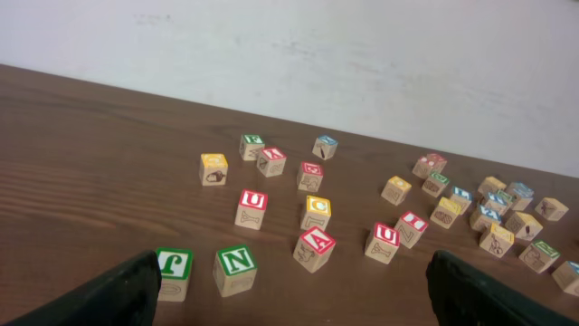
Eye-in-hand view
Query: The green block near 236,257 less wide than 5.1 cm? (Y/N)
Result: Y.
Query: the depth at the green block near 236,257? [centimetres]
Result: 26.0 cm.
